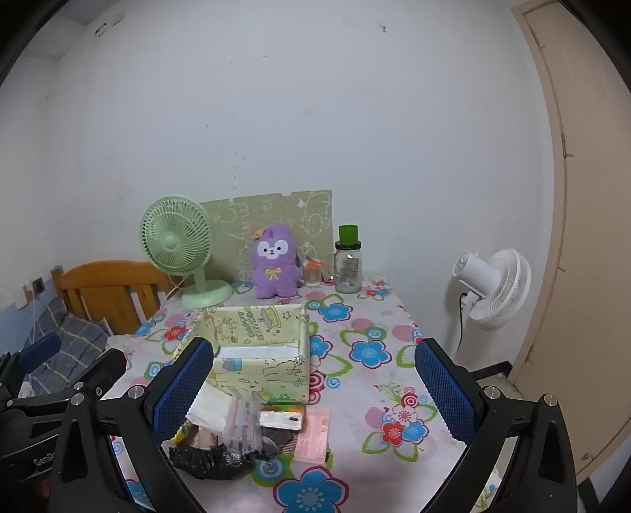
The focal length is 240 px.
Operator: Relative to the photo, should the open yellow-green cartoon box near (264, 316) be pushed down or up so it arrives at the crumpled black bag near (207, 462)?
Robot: down
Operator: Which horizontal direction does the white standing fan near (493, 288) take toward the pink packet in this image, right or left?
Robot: left
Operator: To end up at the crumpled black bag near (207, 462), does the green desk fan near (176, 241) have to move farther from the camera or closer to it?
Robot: closer
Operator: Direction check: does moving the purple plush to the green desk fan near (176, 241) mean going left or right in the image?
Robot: left
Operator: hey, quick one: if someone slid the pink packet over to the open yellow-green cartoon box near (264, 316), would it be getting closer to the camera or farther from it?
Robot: farther
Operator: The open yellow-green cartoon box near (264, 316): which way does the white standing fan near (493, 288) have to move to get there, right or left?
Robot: left
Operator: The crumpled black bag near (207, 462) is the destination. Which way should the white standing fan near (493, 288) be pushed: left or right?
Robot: left
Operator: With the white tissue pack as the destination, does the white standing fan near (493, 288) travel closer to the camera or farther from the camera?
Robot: closer
